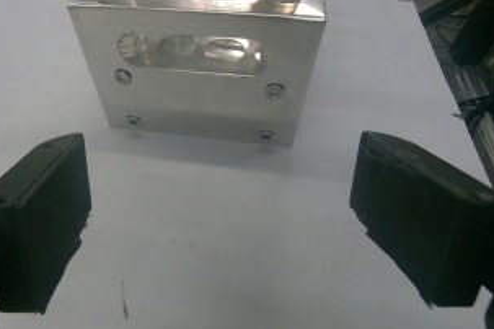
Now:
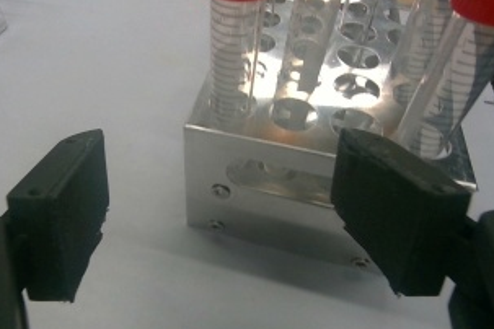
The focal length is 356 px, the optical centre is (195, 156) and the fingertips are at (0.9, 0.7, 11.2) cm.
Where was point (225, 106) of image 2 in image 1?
out of view
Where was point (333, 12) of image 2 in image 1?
out of view
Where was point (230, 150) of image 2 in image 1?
[116, 25]
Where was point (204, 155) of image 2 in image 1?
[95, 36]
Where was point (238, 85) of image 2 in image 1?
out of view
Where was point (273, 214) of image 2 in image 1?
[175, 93]
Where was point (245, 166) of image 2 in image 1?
[135, 42]
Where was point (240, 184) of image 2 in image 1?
[137, 65]
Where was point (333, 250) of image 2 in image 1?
[239, 124]
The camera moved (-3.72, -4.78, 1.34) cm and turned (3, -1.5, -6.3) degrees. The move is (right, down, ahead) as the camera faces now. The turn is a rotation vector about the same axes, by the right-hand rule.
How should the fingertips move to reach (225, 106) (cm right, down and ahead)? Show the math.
Match in image 1: out of view, so can't triangulate
Depth by eye ~ 13.8 cm
Right of the camera = (x - centre x) * depth / focal length = (225 - 195) * 13.8 / 356 = 1.2 cm
Down from the camera = (y - centre y) * depth / focal length = (106 - 156) * 13.8 / 356 = -1.9 cm
From the fingertips = (right, down, depth) - fingertips = (1.2, -1.9, 13.8) - (0.9, 0.7, 11.2) = (0.3, -2.6, 2.6) cm
Is that point where the fingertips would close? no
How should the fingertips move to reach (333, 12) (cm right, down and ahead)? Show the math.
Match in image 1: out of view, so can't triangulate
Depth by eye ~ 12.4 cm
Right of the camera = (x - centre x) * depth / focal length = (333 - 195) * 12.4 / 356 = 4.8 cm
Down from the camera = (y - centre y) * depth / focal length = (12 - 156) * 12.4 / 356 = -5.0 cm
From the fingertips = (right, down, depth) - fingertips = (4.8, -5.0, 12.4) - (0.9, 0.7, 11.2) = (3.9, -5.7, 1.2) cm
Is that point where the fingertips would close? no
